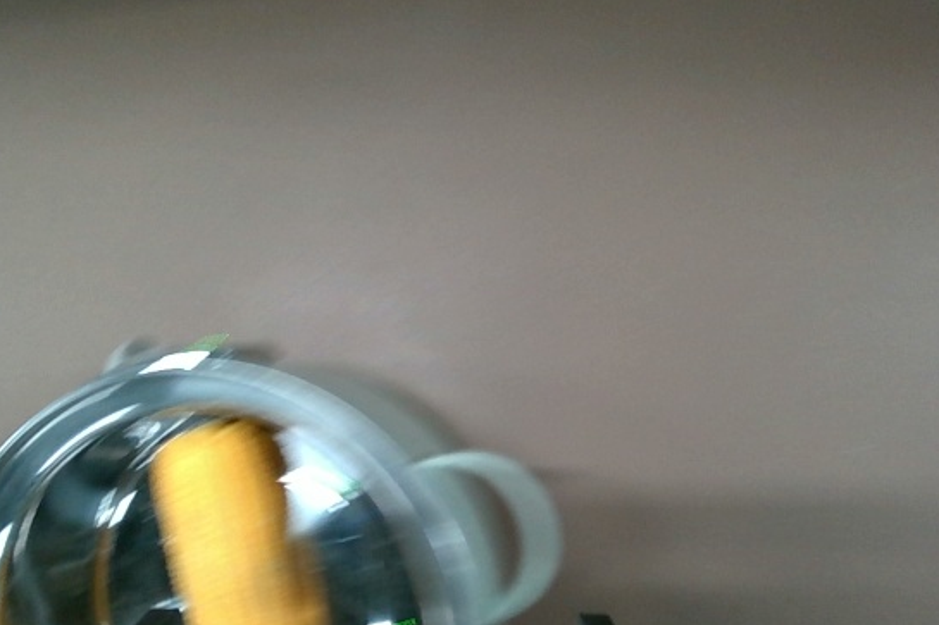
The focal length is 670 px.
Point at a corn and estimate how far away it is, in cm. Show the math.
Position in the image: (228, 574)
Edges: (180, 596), (310, 557)
Size in the image = sqrt((310 - 180)^2 + (596 - 557)^2) = 136 px
Actual size ≈ 6.0 cm
Distance = focal length * actual size / size in the image = 670 * 6.0 / 136 = 29.6 cm
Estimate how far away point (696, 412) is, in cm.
37.3
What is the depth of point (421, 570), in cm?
26.1
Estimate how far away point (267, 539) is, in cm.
30.1
